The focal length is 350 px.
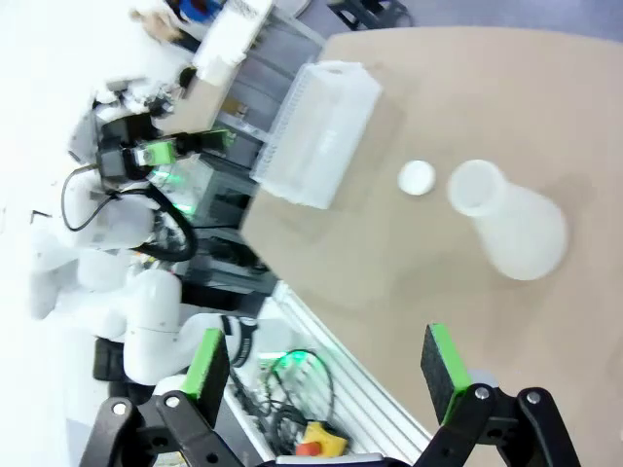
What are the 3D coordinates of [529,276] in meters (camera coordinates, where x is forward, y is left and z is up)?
(0.342, -0.241, -0.042)

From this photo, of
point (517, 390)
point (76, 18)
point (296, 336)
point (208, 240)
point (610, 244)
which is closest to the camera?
point (610, 244)

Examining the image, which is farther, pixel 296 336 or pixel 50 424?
pixel 50 424

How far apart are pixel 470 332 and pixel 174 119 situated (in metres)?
2.31

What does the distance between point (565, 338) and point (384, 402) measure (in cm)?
39.7

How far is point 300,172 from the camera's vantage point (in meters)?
0.77

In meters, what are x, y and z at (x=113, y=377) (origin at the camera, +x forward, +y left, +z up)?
(2.325, 1.571, -1.091)

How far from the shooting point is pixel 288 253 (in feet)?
2.39

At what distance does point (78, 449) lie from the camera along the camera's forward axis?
886mm

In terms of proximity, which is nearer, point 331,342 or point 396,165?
point 396,165

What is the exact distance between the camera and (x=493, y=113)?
1.442 ft

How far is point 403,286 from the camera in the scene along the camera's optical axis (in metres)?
0.49

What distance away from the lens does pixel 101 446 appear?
76 millimetres

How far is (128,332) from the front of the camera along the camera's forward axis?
0.64 meters

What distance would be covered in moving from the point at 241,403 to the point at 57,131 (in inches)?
156.27

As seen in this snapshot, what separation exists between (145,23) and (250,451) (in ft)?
13.76

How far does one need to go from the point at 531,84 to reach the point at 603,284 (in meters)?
0.29

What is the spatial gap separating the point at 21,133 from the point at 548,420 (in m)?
4.67

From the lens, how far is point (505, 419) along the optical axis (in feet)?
0.29

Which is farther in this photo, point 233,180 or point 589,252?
point 233,180

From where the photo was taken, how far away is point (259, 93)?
3295mm

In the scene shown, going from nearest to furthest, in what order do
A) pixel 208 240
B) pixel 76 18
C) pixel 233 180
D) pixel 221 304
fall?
pixel 233 180, pixel 208 240, pixel 221 304, pixel 76 18

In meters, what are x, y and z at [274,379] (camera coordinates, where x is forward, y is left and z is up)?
(0.803, 0.091, -0.339)
